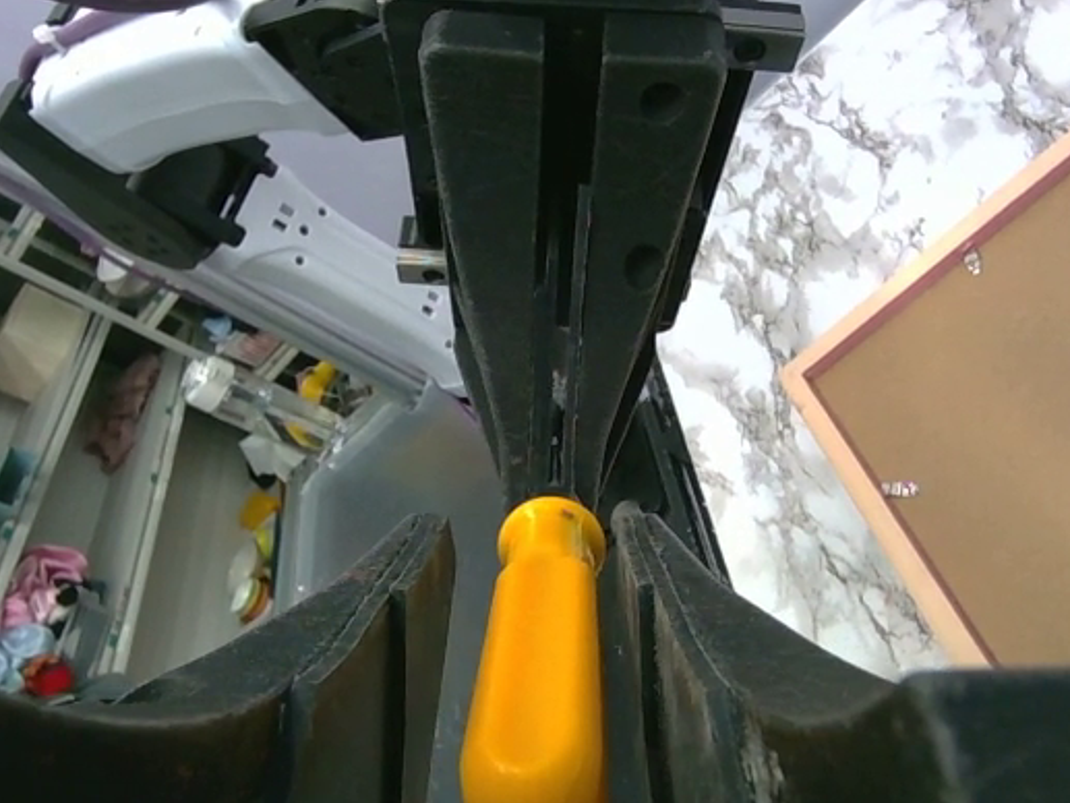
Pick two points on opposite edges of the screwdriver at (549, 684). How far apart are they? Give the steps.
True size ≈ 1.6 cm
Opposite edges: (474, 685), (600, 684)
Apparent size = √((600 − 474)² + (685 − 684)²) = 126 px
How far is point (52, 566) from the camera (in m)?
2.175
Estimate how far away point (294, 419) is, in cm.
102.6
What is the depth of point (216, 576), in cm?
260.2
